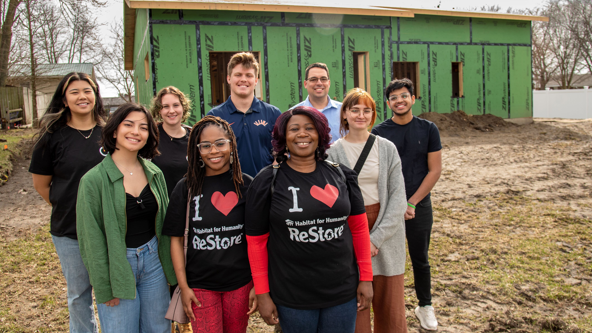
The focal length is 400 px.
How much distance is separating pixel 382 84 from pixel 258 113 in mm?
11089

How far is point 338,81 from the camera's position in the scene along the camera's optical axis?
12.7 meters

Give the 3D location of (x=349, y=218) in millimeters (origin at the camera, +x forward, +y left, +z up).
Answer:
(2146, -288, -283)

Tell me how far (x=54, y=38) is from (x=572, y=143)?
26.6 metres

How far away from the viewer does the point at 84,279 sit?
2460 mm

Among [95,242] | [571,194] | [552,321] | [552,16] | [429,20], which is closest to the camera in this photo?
[95,242]

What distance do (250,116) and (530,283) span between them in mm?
3147

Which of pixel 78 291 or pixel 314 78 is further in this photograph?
pixel 314 78

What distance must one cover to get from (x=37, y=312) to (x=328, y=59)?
10.7 metres

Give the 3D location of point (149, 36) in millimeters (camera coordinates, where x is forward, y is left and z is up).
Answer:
(10573, 3922, 3473)

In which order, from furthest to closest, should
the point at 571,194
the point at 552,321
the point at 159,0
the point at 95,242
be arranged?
the point at 159,0
the point at 571,194
the point at 552,321
the point at 95,242

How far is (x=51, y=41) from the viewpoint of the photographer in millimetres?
23637

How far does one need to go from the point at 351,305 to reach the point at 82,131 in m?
2.00

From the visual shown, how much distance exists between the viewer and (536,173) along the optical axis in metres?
8.82

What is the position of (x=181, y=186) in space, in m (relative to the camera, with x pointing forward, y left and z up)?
(2.20, 0.64, -0.11)

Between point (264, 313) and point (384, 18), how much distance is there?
13206 millimetres

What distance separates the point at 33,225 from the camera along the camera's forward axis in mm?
6323

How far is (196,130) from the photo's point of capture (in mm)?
2310

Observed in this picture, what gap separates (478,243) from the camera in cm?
507

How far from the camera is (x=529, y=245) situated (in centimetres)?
489

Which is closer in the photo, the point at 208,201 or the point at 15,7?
the point at 208,201

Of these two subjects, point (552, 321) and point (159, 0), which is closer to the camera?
point (552, 321)

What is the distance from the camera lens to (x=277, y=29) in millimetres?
11864
